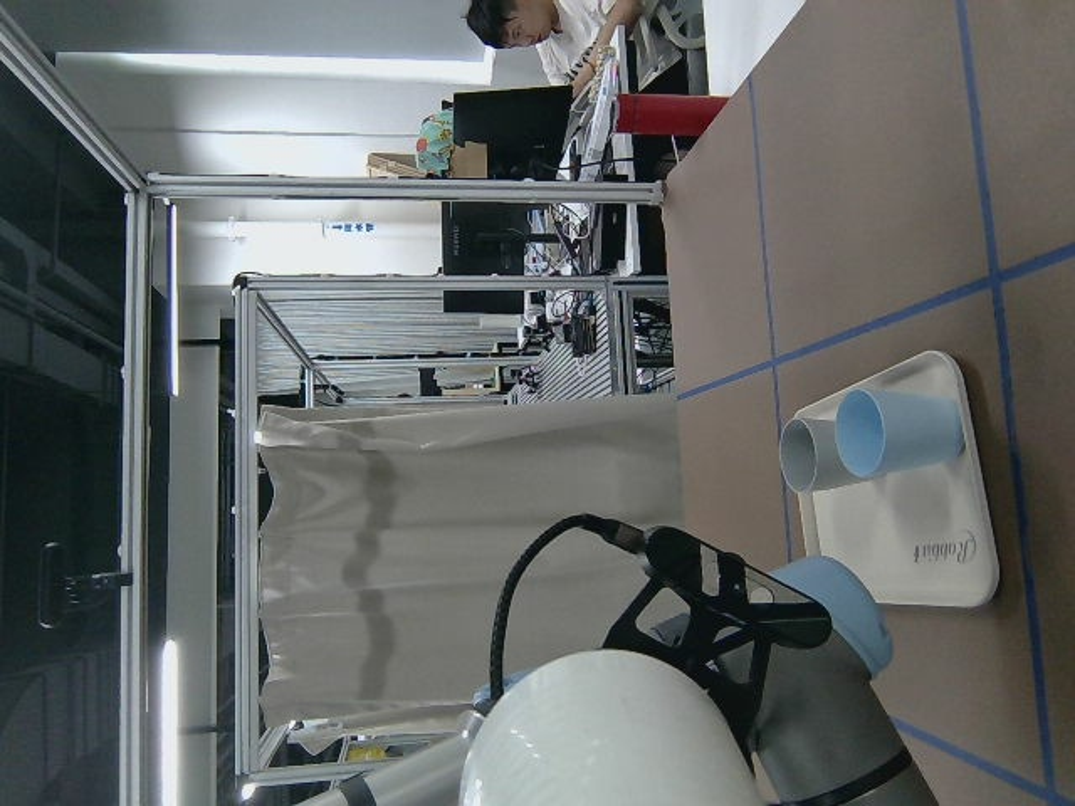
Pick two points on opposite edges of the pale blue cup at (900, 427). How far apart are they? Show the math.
Physical span ≈ 6.5 cm
Edges: (900, 393), (900, 469)
Apparent span = 469 − 393 = 76 px
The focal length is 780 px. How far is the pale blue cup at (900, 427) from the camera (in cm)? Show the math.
Distance from the camera = focal length × physical span ÷ apparent span = 780 × 6.5 ÷ 76 = 66.7 cm
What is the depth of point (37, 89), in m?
0.952
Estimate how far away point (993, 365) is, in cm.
62.5
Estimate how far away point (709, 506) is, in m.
1.253
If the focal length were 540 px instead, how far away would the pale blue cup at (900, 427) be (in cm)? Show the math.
Distance from the camera = focal length × physical span ÷ apparent span = 540 × 6.5 ÷ 76 = 46.2 cm
